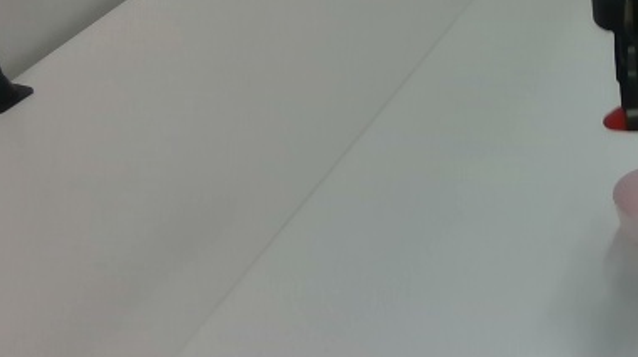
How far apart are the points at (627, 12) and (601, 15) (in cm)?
2.9
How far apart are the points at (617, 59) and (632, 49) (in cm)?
3.0
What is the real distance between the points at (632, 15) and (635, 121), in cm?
12.9
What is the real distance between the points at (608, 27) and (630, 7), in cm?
3.4
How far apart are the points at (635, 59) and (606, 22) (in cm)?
4.7
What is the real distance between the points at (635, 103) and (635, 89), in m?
0.03
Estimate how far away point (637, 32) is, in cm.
101.6
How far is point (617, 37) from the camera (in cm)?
107.2
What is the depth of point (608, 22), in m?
1.02
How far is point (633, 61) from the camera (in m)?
1.02
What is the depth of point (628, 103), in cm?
105.5
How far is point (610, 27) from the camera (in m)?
1.02
